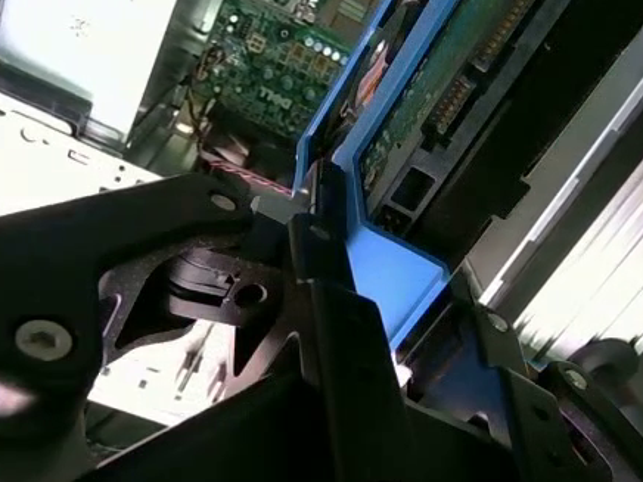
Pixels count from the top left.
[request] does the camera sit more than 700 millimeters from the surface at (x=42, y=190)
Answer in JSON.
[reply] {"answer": false}
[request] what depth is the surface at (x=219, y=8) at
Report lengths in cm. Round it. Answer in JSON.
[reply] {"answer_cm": 42}
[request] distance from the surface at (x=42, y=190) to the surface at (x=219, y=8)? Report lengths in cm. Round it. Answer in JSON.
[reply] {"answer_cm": 19}
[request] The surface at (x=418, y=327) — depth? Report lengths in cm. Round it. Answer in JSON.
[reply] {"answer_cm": 14}
